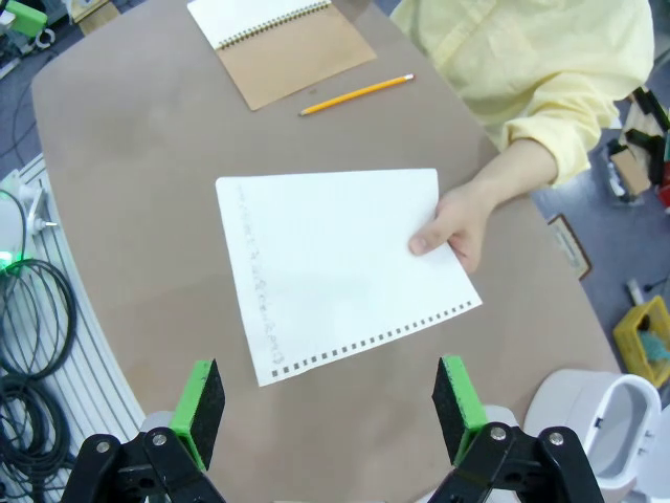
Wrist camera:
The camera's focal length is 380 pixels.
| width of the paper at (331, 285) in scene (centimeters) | 25.3 |
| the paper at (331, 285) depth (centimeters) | 45.4 |
